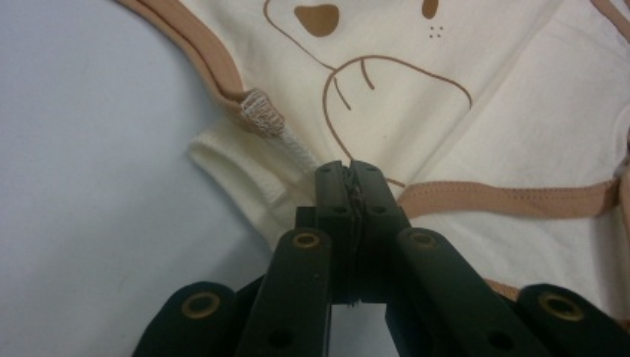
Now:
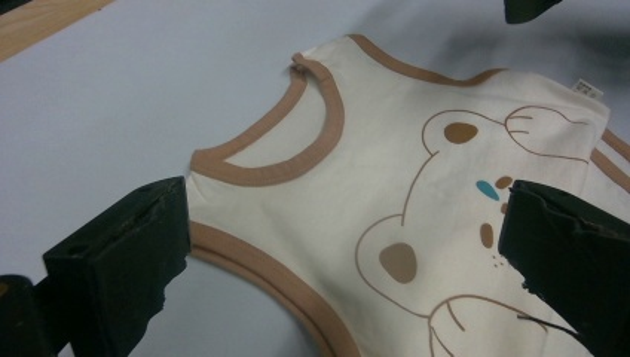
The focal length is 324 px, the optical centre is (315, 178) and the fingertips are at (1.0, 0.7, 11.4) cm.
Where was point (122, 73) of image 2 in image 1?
out of view
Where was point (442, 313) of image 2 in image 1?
[352, 68]
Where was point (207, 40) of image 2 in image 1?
out of view
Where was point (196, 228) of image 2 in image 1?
out of view
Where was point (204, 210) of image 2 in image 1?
out of view
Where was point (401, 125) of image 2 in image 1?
out of view
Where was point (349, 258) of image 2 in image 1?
[259, 2]
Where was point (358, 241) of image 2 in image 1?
out of view
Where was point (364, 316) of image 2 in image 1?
[255, 49]
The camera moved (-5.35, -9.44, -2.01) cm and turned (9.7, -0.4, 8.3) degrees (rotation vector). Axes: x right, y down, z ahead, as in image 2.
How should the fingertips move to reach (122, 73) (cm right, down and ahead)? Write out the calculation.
Same point in image 1: out of view, so can't triangulate
Depth ≈ 24.7 cm
Right of the camera ≈ -14.9 cm
Down from the camera ≈ -8.1 cm
Offset = (right, down, depth) − fingertips = (-14.9, -8.1, 24.7) − (1.0, 0.7, 11.4) = (-15.9, -8.8, 13.3) cm
Between the fingers? no
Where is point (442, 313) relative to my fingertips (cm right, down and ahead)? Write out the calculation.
Same point in image 1: (352, 68)
Lens distortion: small
Corrected for the turn = (352, 68) rotated by (-9.7, 0.4, -8.3) degrees = (341, 122)
Disparity in y = 122 − 313 = -191 px
Pixels from centre = 122 − 178 = -56 px
Depth = (focal length × move down − pixels from centre × move ahead) / disparity = (324 × (-9.44) − (-56) × (-2.01)) / (-191) = (-3058.56 − 112.56) / (-191) = -3171.12 / (-191) = 16.6 cm
Right of the camera = (x − centre x) × depth / focal length = (442 − 315) × 16.6 / 324 = 6.5 cm
Down from the camera = (y − centre y) × depth / focal length = (313 − 178) × 16.6 / 324 = 6.9 cm
Offset = (right, down, depth) − fingertips = (6.5, 6.9, 16.6) − (1.0, 0.7, 11.4) = (5.5, 6.2, 5.2) cm
Between the fingers? no
